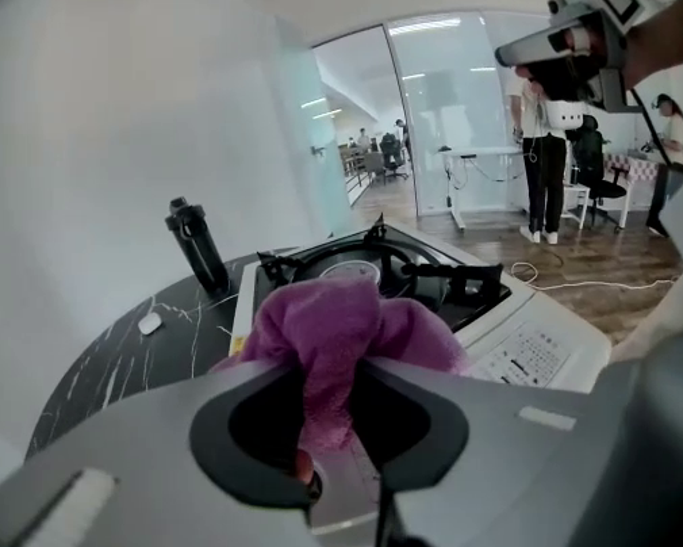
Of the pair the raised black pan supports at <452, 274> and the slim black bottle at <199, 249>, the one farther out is the slim black bottle.
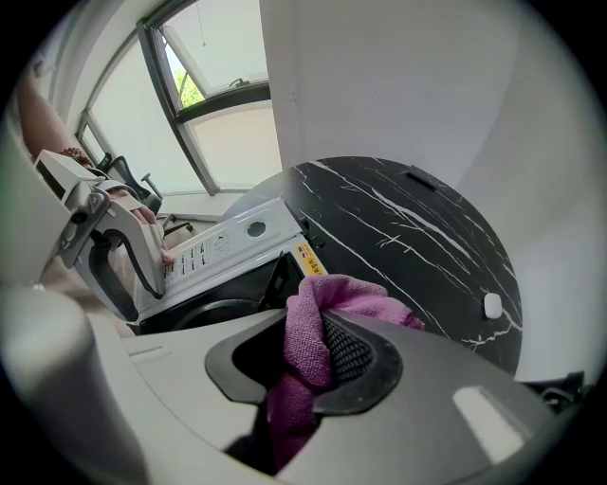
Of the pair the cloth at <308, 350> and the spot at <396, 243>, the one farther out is the spot at <396, 243>.
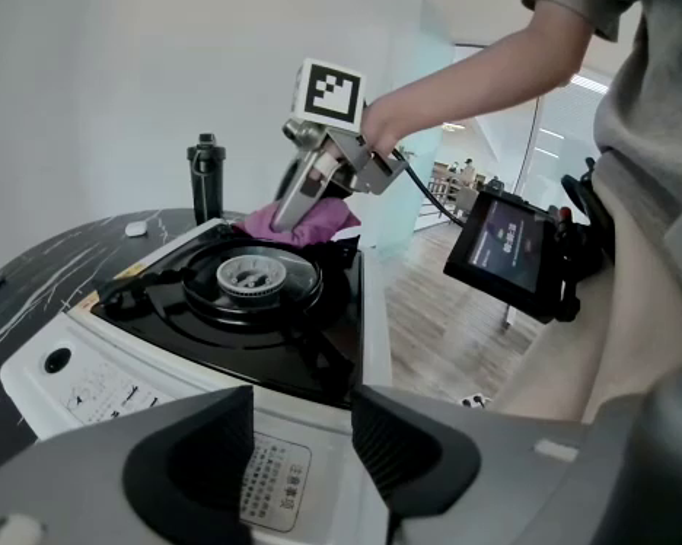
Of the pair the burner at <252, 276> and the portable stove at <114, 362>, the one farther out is the burner.
